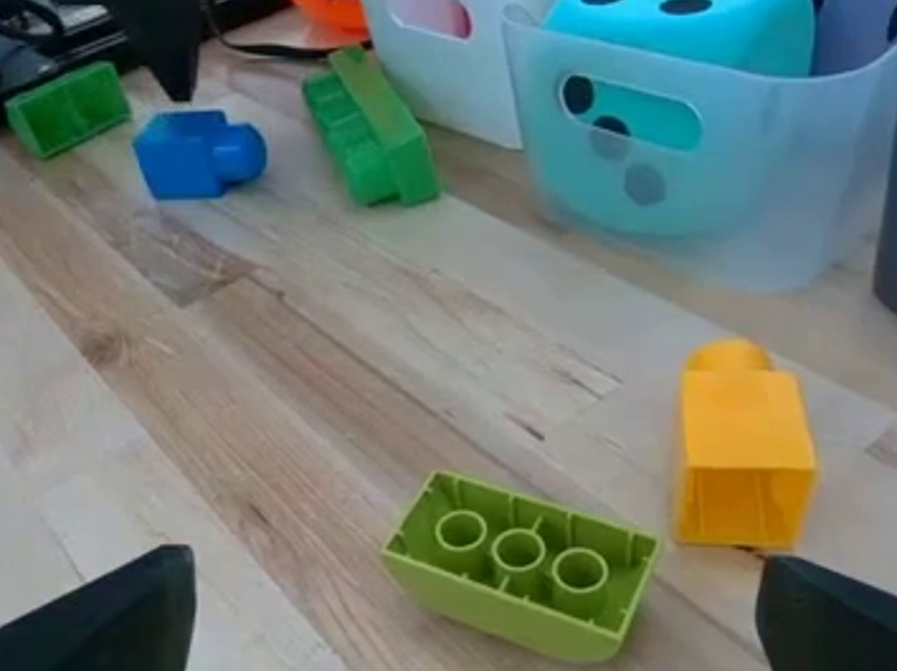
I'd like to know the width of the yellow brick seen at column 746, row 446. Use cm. Best guess: 3.4 centimetres.
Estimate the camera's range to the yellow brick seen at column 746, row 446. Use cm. Close to 20.9 centimetres.
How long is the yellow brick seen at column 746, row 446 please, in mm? close to 59 millimetres
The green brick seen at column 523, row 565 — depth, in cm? 21.4 centimetres from the camera.
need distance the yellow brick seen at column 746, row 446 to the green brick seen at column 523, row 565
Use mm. Around 64 millimetres.
